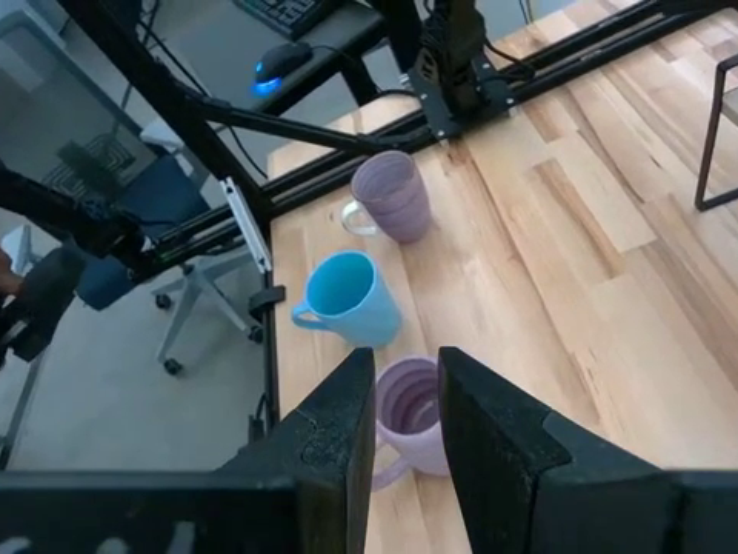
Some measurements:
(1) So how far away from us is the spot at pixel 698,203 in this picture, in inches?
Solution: About 20.8 in from the camera.
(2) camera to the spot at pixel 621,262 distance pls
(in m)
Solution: Its depth is about 0.536 m.
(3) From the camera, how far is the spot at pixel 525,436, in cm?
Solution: It's about 6.7 cm away.
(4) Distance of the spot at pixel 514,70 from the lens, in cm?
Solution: It's 76.6 cm away.
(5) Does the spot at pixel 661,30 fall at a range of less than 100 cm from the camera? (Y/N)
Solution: Y.
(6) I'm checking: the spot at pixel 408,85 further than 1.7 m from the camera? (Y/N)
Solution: N.
